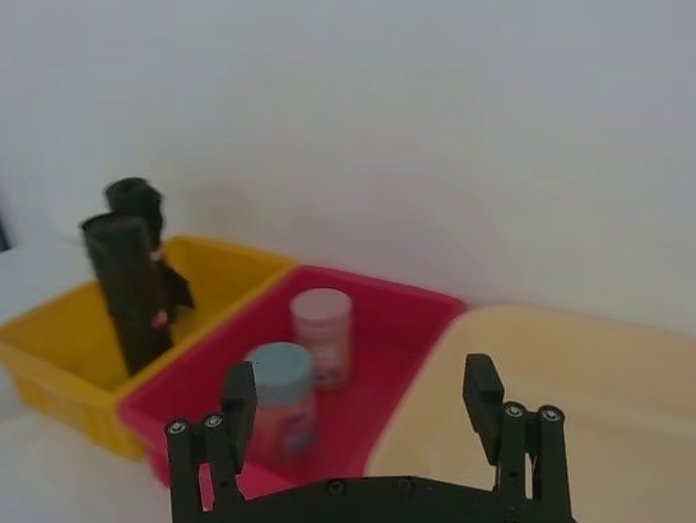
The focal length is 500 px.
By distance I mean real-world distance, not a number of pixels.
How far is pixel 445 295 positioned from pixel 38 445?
36.7 centimetres

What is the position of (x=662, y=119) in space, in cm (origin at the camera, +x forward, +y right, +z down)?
(32.4, 20.3, -9.2)

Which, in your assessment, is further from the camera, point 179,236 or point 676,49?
point 179,236

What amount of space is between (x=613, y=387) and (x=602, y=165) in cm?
17.8

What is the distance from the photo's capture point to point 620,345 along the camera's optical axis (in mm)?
388

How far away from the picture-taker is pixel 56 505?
0.358 meters

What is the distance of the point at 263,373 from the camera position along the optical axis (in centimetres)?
34.5

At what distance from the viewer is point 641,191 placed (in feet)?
1.146

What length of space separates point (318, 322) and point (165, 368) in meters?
0.122

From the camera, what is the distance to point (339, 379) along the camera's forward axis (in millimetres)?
439

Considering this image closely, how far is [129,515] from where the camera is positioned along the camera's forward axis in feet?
1.145

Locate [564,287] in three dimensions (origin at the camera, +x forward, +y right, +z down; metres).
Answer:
(0.409, 0.176, 0.021)

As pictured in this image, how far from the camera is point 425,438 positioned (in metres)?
0.358

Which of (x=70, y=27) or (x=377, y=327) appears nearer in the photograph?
(x=377, y=327)

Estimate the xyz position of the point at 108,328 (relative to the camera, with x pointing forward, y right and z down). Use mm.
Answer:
(522, -252, 71)

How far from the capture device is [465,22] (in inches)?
14.41

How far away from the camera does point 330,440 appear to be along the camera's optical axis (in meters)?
0.399

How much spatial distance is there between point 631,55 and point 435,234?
19.8cm

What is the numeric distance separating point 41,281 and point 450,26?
0.585 m

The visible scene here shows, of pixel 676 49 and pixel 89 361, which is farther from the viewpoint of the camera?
pixel 89 361

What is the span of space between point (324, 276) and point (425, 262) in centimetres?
10.2

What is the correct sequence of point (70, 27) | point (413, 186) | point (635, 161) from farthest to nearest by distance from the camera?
point (70, 27), point (413, 186), point (635, 161)

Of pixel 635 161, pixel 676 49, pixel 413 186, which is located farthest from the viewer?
pixel 413 186
